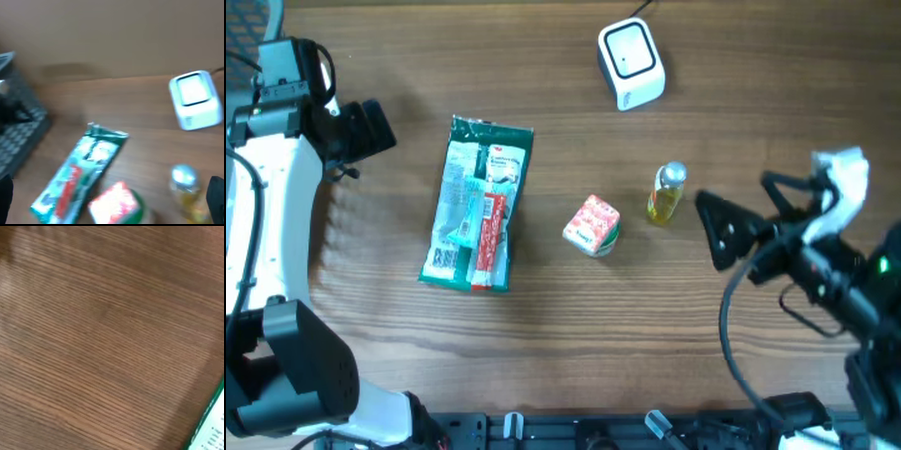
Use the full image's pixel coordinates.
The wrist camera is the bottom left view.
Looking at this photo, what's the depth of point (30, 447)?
~0.241 meters

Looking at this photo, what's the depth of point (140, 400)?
~0.258 meters

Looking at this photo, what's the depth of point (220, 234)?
~0.279 meters

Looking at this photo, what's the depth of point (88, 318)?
~0.256 meters

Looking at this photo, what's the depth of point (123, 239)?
~0.266 meters

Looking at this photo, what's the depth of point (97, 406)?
~0.252 meters

